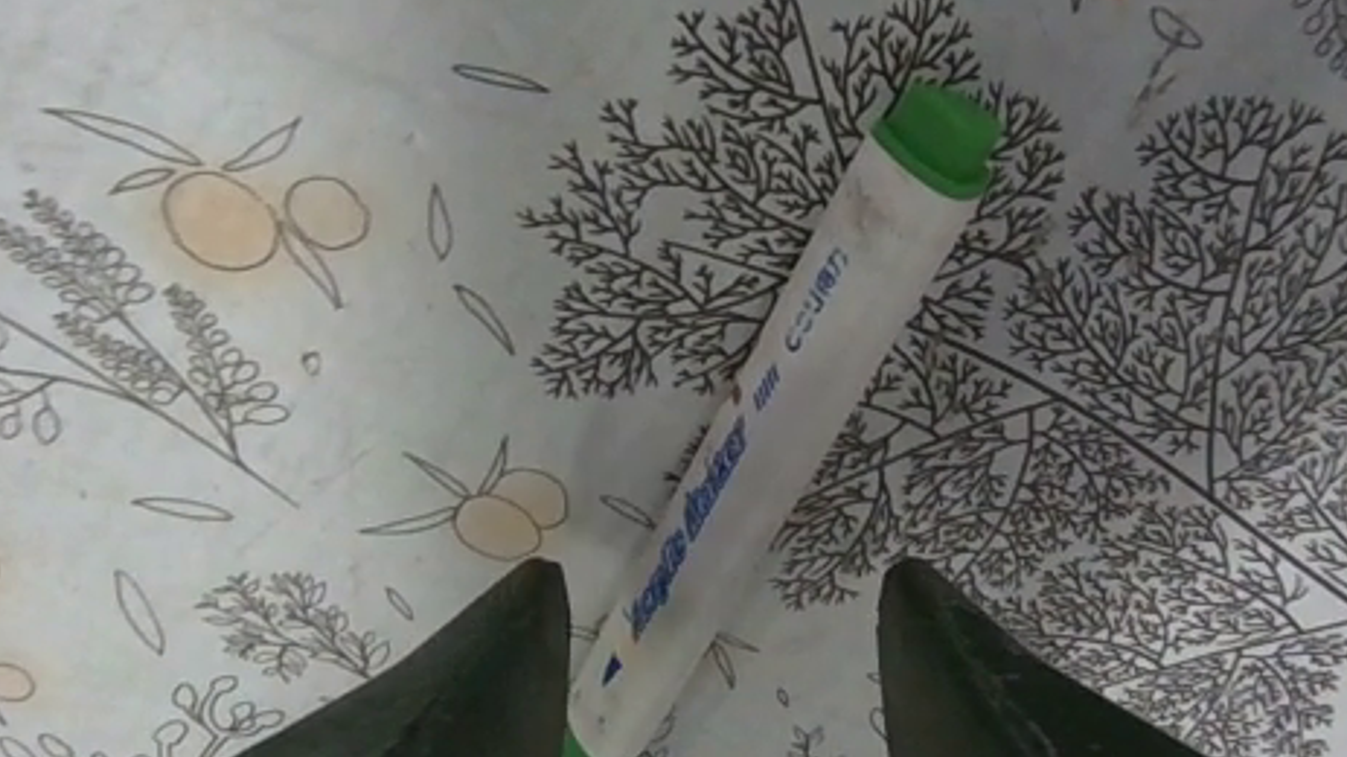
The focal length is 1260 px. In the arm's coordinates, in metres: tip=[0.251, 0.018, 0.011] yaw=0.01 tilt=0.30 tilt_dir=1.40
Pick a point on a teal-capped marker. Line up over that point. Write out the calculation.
Teal-capped marker: pixel (917, 179)
Going straight down, the gripper lands at: (720, 582)
Offset right in the image ≈ 0.019 m
Offset up in the image ≈ 0.052 m
Image right, in the arm's axes = (cos(yaw), sin(yaw)) = (cos(0.01), sin(0.01)) = (1.000, 0.010)
Image up, in the arm's axes = (-sin(yaw), cos(yaw)) = (-0.010, 1.000)
Move = offset right * image right + offset up * image up = 0.019 * (1.000, 0.010) + 0.052 * (-0.010, 1.000) = (0.018, 0.052) m
Target = tip + move = (0.251, 0.018) + (0.018, 0.052) = (0.269, 0.070) m
Distance to move = sqrt(0.018^2 + 0.052^2) = 0.055 m
Lined up before the move (within 0.02 m)? 0.055 >= 0.02, so no
